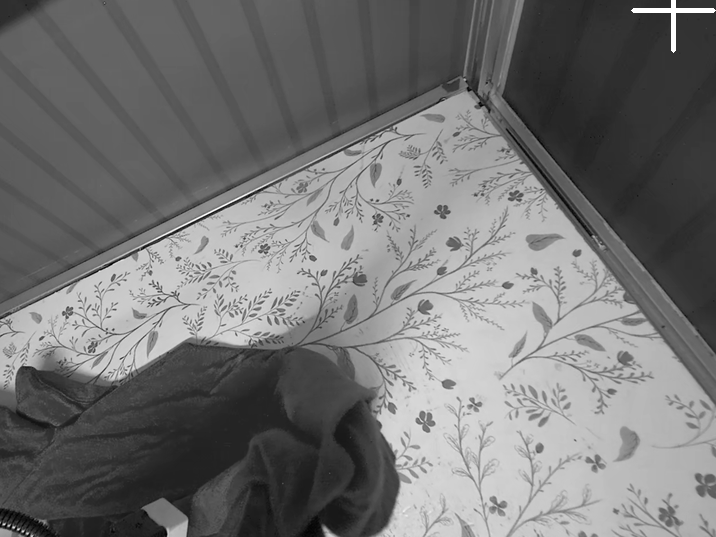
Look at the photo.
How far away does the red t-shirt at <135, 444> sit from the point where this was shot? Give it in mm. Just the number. 372
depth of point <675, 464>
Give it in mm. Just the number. 346
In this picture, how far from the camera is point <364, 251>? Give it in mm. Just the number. 451
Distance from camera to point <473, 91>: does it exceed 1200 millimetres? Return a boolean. False
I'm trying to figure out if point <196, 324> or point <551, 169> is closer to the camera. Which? point <196, 324>
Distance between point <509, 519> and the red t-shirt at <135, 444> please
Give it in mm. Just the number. 360
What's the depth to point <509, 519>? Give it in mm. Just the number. 339
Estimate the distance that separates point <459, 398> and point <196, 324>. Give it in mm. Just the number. 299
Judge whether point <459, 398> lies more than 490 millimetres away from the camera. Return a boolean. False
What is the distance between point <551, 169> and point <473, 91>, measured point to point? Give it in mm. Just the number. 139
